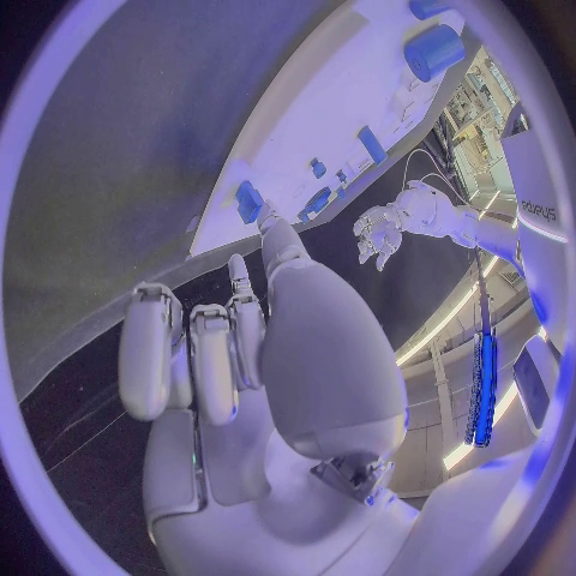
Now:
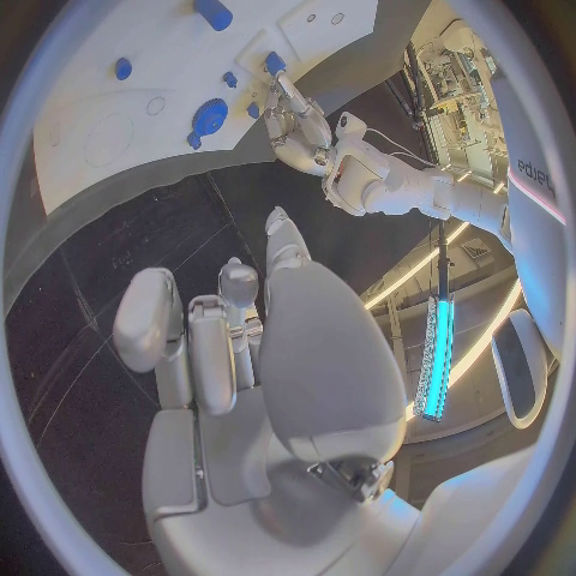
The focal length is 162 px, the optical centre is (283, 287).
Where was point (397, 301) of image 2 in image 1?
[440, 345]
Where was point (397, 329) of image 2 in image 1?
[442, 374]
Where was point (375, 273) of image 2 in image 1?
[419, 319]
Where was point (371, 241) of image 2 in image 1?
[415, 288]
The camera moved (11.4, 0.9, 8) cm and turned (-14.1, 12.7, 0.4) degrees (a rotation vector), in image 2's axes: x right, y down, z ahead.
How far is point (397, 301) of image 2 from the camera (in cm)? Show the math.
Same point in image 1: (440, 345)
Lens distortion: too large to triangulate
Estimated depth ≈ 275.9 cm
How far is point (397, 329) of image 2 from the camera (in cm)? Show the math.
Same point in image 1: (442, 374)
Lens distortion: too large to triangulate
Estimated depth ≈ 218.8 cm
